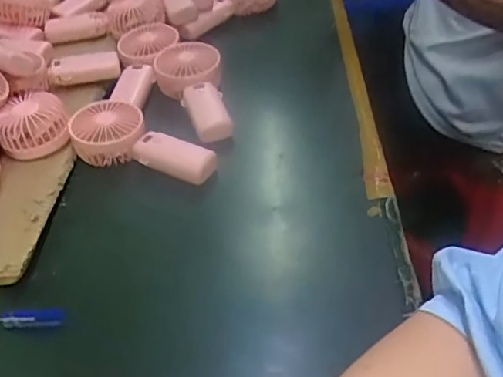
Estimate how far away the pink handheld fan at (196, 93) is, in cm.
70.0
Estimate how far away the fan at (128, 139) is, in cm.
63.4
